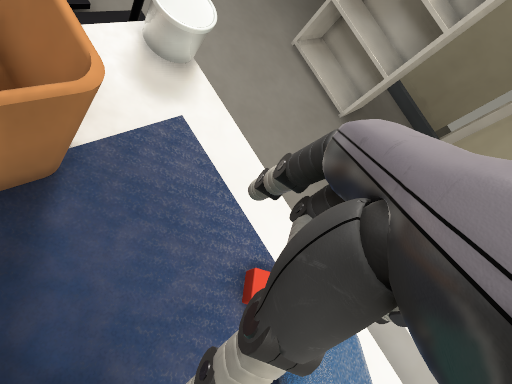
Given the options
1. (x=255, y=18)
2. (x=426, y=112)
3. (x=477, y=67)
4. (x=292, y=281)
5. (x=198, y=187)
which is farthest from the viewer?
(x=426, y=112)

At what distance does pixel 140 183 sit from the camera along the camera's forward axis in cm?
47.3

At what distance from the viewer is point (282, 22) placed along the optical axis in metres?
2.201

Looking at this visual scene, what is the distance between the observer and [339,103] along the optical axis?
2111 millimetres

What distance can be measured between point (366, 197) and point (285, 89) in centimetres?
195.8

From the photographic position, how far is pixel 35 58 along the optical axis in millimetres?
349

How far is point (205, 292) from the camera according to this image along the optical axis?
1.520 ft

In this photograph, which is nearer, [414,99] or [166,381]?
[166,381]

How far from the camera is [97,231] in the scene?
418 millimetres

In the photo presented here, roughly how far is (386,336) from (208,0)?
0.946 metres

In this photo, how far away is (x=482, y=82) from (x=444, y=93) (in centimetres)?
25.7

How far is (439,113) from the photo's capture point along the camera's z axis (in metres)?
2.666

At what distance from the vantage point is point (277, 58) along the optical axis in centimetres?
201.5

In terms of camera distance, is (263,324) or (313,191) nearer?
(263,324)

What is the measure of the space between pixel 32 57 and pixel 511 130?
277.8 centimetres

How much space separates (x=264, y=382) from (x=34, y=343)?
0.353 m

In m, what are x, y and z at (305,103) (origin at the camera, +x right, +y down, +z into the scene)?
(0.304, -0.544, 1.992)

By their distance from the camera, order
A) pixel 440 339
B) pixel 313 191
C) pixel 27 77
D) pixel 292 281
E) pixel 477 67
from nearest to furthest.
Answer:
pixel 440 339, pixel 292 281, pixel 27 77, pixel 313 191, pixel 477 67

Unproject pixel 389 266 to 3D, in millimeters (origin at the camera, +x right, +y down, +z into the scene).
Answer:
(28, 16, 68)

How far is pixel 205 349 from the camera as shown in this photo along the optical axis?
43.4cm

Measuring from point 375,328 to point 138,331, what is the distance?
2.504ft

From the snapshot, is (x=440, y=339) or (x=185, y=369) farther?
(x=185, y=369)

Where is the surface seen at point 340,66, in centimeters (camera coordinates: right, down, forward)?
(60.0, -89.1, 230.1)
